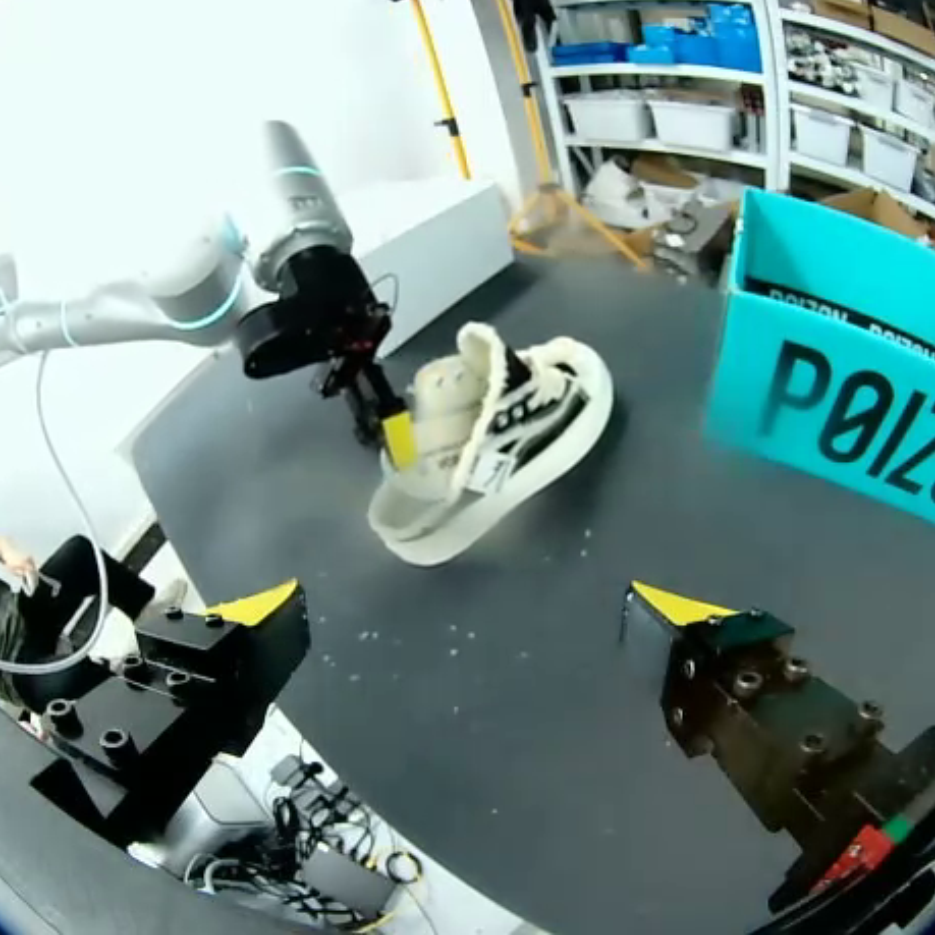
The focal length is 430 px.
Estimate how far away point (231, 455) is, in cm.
50.7
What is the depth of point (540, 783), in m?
0.211
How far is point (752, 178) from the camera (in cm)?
159.5
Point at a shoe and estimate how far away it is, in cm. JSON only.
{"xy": [500, 434], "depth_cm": 32.7}
